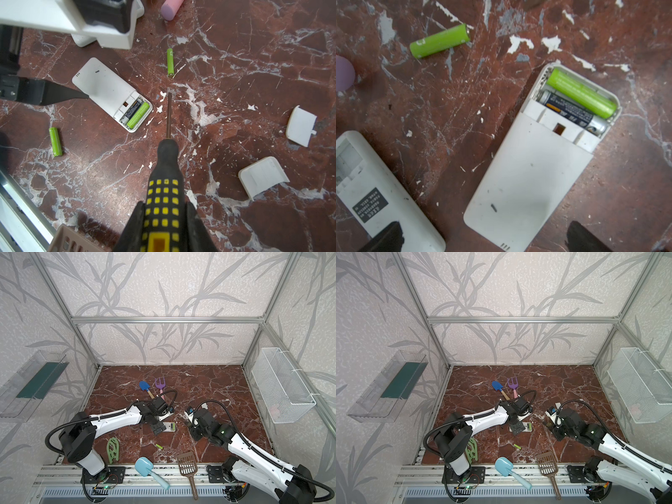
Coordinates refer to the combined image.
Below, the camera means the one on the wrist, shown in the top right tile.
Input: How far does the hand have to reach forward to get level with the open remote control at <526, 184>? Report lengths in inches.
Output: 1 in
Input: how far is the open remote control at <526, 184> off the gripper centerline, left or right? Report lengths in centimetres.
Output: 3 cm to the right
